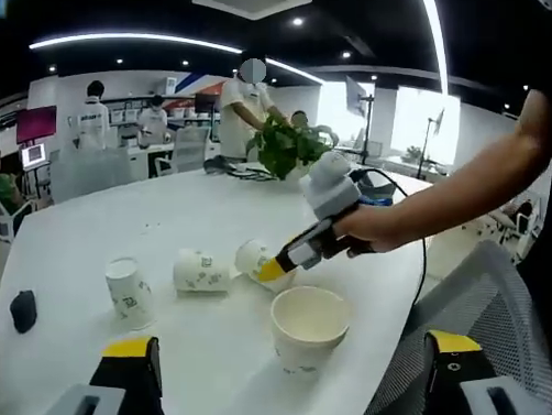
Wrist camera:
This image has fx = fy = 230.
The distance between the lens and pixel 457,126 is 393 cm.
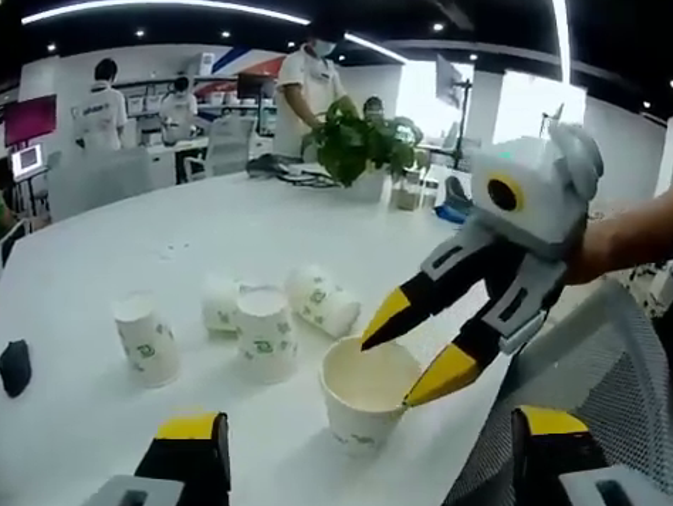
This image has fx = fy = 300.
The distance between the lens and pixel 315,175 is 122 cm.
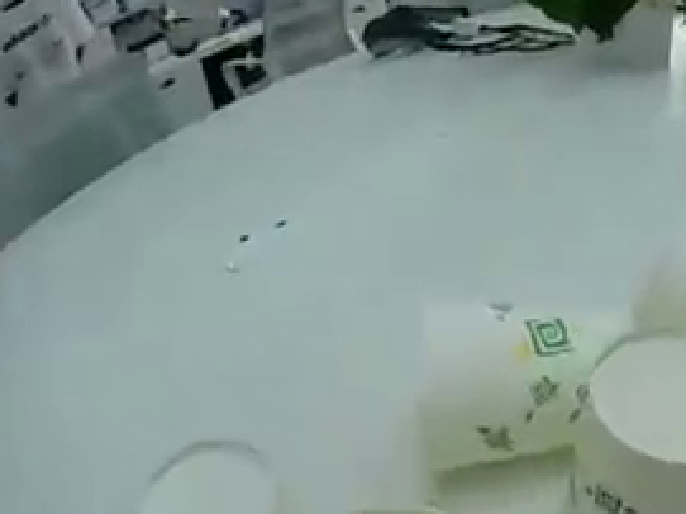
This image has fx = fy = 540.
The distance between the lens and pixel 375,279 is 35 cm.
